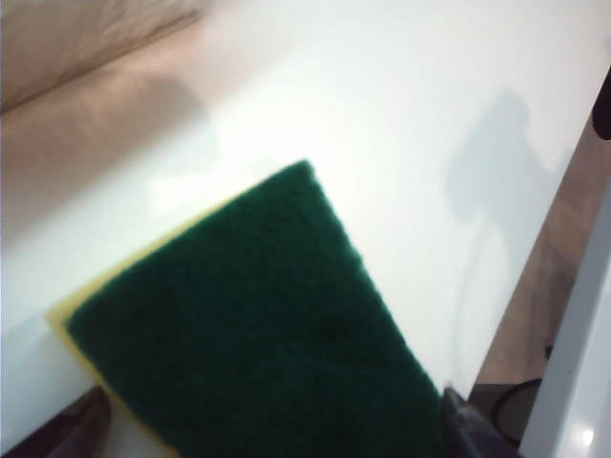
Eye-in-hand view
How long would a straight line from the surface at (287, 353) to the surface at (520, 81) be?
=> 21.4 centimeters
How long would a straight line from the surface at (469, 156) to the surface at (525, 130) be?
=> 6.0 centimeters
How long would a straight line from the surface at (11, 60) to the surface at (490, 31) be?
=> 23.2 centimeters
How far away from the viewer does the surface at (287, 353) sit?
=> 12.6 centimeters
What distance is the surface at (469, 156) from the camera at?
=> 20.9 centimeters
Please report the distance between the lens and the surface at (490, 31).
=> 23.8 centimeters
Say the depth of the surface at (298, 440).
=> 12.4 centimeters
